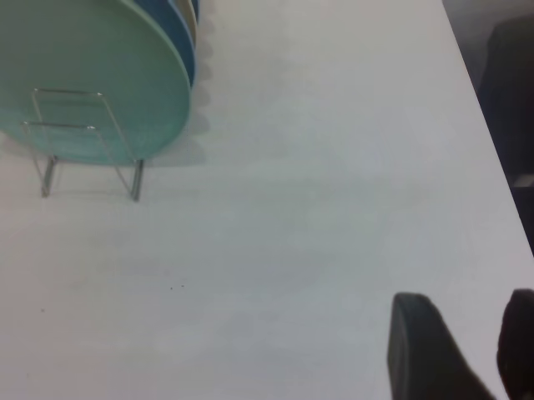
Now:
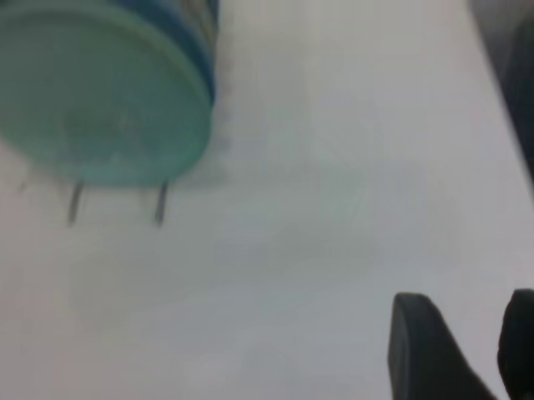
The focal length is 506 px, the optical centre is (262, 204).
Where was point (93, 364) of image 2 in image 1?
[60, 336]
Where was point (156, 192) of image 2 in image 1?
[132, 169]
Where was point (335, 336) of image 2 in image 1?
[305, 315]
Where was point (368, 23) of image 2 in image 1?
[349, 18]
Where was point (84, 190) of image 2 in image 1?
[59, 163]
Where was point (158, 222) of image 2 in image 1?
[134, 199]
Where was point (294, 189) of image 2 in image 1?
[271, 173]
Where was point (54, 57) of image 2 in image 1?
[36, 19]
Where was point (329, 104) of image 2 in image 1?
[308, 93]
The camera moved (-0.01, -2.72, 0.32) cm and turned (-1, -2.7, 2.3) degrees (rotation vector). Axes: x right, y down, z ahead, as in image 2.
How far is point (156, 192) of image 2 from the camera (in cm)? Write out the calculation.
Same point in image 1: (132, 169)
Lens distortion: small
Without the rotation = (132, 169) rotated by (1, 2.7, -2.3) degrees = (156, 165)
Disparity in y = 165 − 192 = -27 px
Pixels from centre = 165 − 204 = -39 px
Depth = (focal length × move down − pixels from centre × move ahead) ÷ disparity = (506 × (-2.72) − (-39) × 0.32) ÷ (-27) = (-1376.32 − (-12.48)) ÷ (-27) = -1363.84 ÷ (-27) = 50.5 cm
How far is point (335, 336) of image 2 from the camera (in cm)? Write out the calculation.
Same point in image 1: (305, 315)
Lens distortion: small
Without the rotation = (305, 315) rotated by (1, 2.7, -2.3) degrees = (333, 304)
Disparity in y = 304 − 336 = -32 px
Pixels from centre = 304 − 204 = 100 px
Depth = (focal length × move down − pixels from centre × move ahead) ÷ disparity = (506 × (-2.72) − 100 × 0.32) ÷ (-32) = (-1376.32 − 32) ÷ (-32) = -1408.32 ÷ (-32) = 44.0 cm
